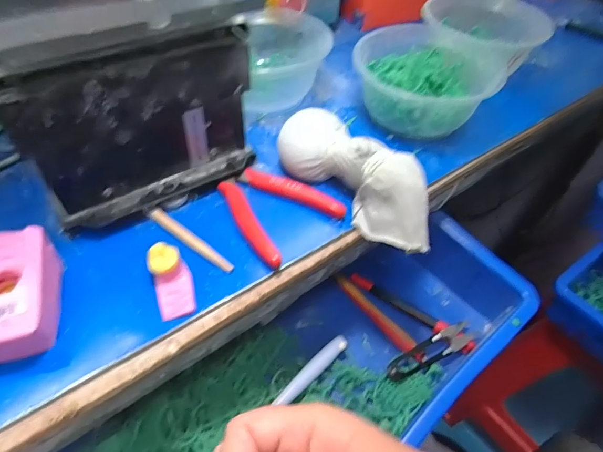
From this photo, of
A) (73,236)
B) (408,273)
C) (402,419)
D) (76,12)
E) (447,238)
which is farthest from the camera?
(408,273)

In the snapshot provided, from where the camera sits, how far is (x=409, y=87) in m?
0.34

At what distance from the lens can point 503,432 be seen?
77.6cm

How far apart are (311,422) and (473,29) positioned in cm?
50.0

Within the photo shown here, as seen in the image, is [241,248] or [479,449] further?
[479,449]

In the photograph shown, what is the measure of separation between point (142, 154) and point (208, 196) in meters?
0.06

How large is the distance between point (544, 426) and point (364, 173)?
105.9 centimetres

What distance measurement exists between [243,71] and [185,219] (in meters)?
0.12

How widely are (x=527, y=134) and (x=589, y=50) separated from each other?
25.0 cm

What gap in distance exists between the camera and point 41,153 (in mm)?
241

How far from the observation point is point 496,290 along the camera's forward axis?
1.269 ft

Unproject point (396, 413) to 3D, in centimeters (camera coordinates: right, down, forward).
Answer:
(8.7, 17.0, 36.1)

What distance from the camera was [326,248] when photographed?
30.2 centimetres

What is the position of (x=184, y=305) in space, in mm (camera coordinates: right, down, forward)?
(-77, 52, 259)

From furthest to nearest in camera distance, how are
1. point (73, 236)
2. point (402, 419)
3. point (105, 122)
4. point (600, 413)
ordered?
point (600, 413) > point (402, 419) > point (73, 236) > point (105, 122)

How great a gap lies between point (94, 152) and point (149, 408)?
0.692ft

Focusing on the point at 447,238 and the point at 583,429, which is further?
the point at 583,429

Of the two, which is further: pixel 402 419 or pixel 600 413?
pixel 600 413

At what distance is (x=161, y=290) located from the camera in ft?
0.86

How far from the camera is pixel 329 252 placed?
299 millimetres

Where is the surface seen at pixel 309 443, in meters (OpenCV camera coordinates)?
(0.004, 0.096, 0.174)

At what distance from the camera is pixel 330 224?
311 millimetres

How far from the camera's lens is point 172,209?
31.1cm
